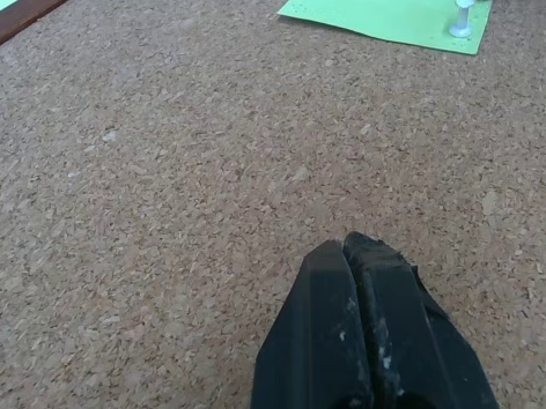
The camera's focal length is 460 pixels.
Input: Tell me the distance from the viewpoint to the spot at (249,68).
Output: approx. 15.7 centimetres
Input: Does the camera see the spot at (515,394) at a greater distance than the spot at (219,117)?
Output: no
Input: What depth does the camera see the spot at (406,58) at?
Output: approx. 15.2 centimetres
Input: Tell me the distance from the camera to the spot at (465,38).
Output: approx. 15.5 centimetres
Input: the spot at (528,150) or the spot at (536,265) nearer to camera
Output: the spot at (536,265)
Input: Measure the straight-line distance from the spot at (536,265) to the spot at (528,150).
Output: approx. 3.7 centimetres
